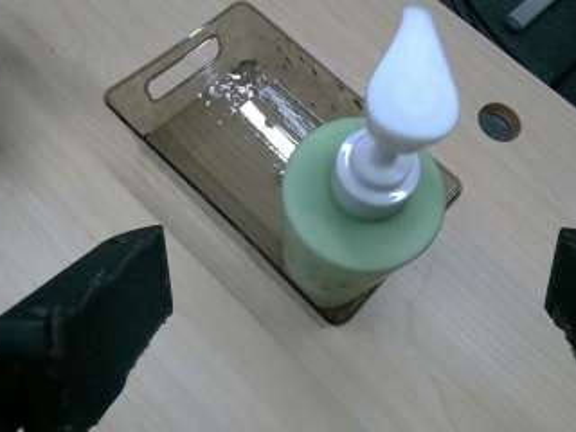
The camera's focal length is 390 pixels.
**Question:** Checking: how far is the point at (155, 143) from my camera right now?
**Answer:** ~39.5 cm.

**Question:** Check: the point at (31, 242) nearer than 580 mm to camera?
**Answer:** Yes.

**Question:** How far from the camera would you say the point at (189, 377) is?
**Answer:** ~33.0 cm.

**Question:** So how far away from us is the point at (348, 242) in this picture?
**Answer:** ~17.3 cm.

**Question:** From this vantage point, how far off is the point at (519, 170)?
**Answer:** ~39.2 cm.

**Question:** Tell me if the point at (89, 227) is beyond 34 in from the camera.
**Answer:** No.

